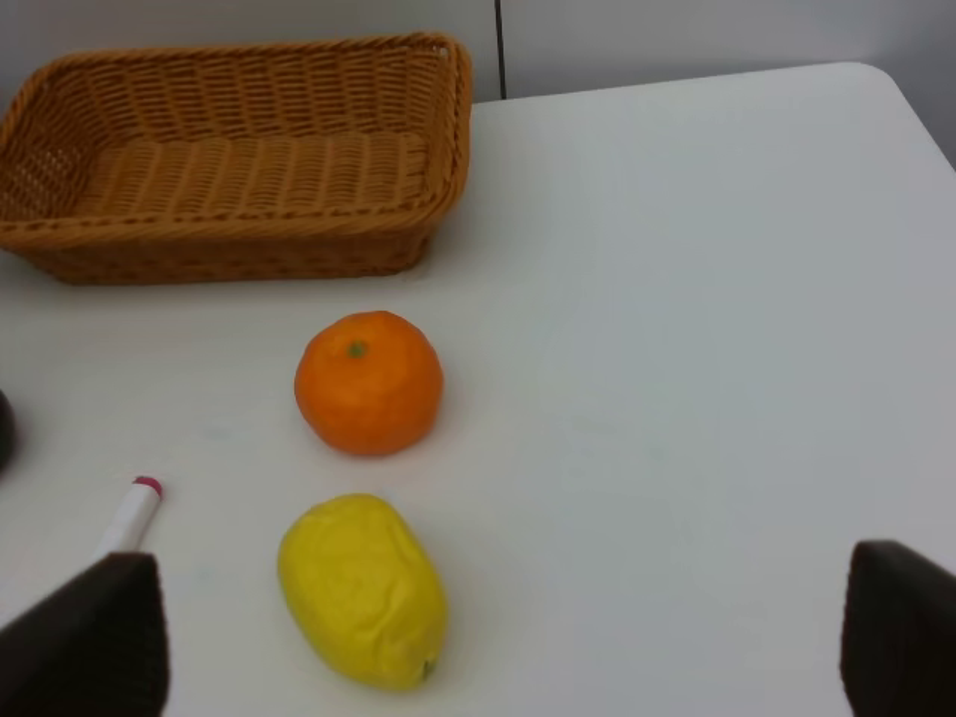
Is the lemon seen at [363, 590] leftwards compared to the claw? yes
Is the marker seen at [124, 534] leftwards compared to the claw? yes
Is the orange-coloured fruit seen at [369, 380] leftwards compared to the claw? yes
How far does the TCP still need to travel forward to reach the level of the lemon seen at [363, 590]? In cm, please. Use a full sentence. Depth-wise, along the approach, the lemon seen at [363, 590] lies in front of the fingers by 18.7 centimetres.
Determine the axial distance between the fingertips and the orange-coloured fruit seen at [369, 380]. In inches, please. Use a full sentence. Counting only the direction the gripper points, the orange-coloured fruit seen at [369, 380] is ahead of the jaw tips by 11.1 inches.
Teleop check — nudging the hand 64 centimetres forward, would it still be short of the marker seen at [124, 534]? no
